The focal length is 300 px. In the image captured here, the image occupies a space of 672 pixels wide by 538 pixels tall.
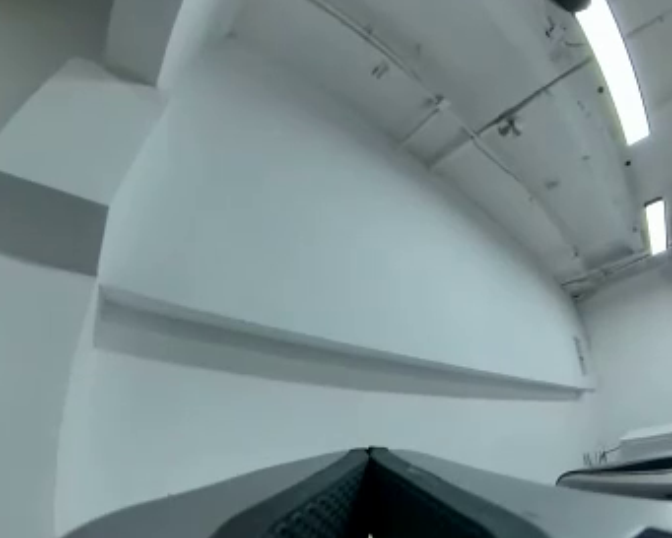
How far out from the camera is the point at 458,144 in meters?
2.004

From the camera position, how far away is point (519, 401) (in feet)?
6.453

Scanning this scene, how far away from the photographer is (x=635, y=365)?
9.548ft

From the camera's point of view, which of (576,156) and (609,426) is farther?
(609,426)

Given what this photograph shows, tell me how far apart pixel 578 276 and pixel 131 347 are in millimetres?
4798

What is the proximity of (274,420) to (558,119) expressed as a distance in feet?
9.061

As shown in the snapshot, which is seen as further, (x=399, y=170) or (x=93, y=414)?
(x=399, y=170)

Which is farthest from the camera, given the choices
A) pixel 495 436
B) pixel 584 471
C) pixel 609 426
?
pixel 609 426

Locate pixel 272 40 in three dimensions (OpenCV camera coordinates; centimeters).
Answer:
(-37.7, -132.7, 153.1)

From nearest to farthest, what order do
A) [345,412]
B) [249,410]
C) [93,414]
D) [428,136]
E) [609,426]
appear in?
[93,414]
[249,410]
[345,412]
[428,136]
[609,426]

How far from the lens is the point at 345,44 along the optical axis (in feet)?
5.048

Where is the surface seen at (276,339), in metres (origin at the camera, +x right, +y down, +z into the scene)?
(-0.224, 0.263, 1.086)

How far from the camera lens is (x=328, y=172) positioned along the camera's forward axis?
4.768 feet

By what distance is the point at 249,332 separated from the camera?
101.2cm

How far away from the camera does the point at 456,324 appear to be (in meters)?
1.573

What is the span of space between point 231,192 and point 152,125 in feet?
1.179

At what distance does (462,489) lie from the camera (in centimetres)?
6.3

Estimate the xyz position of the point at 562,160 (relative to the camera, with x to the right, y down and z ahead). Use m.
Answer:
(1.993, -1.035, 2.211)

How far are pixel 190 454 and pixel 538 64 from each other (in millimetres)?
2735

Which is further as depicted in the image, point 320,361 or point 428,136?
point 428,136

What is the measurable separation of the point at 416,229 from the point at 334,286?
0.796 m

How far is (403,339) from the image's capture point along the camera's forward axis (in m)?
1.266

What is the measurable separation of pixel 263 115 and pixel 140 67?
2.066ft
